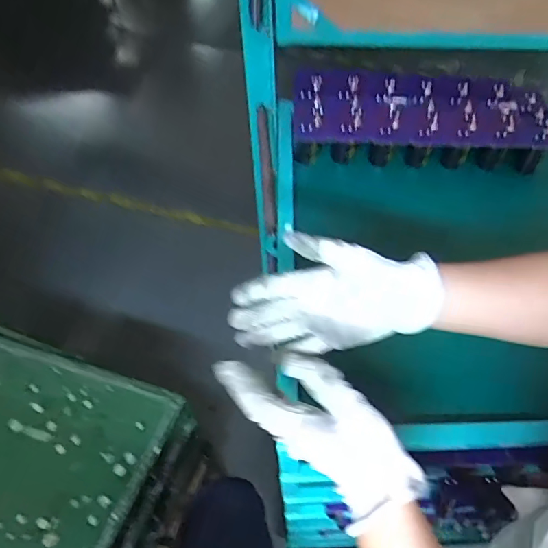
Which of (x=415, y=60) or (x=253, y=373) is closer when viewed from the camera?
(x=253, y=373)

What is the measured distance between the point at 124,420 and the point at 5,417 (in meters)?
0.240

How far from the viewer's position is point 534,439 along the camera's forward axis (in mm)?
419

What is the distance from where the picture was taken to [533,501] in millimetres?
472

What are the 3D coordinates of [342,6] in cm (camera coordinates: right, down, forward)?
(10.3, -38.5, 68.9)

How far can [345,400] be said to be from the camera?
30.4 cm

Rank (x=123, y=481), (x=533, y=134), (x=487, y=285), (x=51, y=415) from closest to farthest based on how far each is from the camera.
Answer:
(x=487, y=285), (x=533, y=134), (x=123, y=481), (x=51, y=415)

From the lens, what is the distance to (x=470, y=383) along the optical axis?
1.563 ft

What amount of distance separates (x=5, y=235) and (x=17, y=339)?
99.3 cm

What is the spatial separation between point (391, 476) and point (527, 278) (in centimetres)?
20.2

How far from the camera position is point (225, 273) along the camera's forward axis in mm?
1867

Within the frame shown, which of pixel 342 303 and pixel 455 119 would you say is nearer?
pixel 342 303

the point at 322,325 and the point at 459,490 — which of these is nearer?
the point at 322,325

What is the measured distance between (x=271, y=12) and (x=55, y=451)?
861mm

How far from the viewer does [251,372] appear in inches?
13.59

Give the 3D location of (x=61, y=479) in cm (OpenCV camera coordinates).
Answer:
(-40.0, 39.2, 88.4)

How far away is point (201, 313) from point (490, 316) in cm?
161.9

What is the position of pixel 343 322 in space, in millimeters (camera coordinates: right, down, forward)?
(65, 45, 410)

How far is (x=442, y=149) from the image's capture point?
62.8cm

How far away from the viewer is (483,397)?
1.550 ft

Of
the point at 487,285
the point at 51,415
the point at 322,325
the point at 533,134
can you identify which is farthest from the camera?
the point at 51,415

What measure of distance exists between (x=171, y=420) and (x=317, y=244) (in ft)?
2.284

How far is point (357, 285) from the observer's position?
393 millimetres
